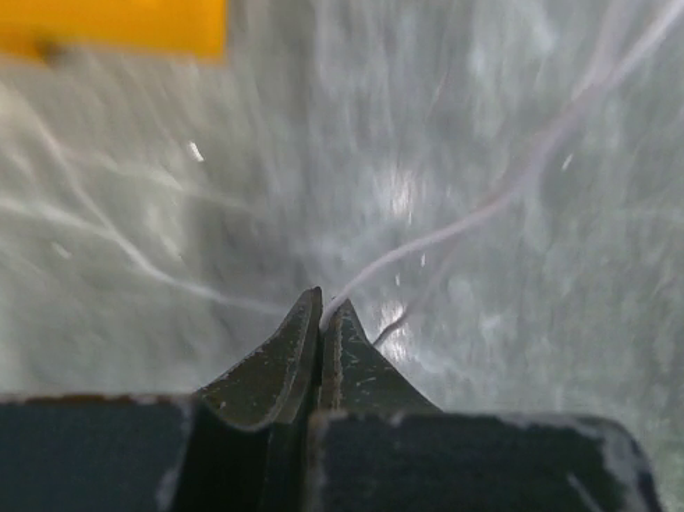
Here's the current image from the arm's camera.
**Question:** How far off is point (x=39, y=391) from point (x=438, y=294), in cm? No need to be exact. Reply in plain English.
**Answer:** 13 cm or so.

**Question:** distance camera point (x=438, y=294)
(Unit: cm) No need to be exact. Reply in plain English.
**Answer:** About 19 cm.

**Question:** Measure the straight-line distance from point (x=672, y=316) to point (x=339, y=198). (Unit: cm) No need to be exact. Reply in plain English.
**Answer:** Best guess: 14 cm.

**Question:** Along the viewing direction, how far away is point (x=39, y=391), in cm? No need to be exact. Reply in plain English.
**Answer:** Around 17 cm.

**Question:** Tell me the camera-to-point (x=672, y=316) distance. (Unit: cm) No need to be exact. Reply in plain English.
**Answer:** 20 cm or so.

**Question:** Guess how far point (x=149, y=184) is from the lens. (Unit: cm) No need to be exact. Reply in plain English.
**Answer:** Somewhere near 17 cm.

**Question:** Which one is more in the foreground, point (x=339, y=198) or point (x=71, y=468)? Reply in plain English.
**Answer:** Pretty sure it's point (x=71, y=468).

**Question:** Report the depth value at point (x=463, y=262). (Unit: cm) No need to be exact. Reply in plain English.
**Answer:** The camera is 19 cm from point (x=463, y=262).

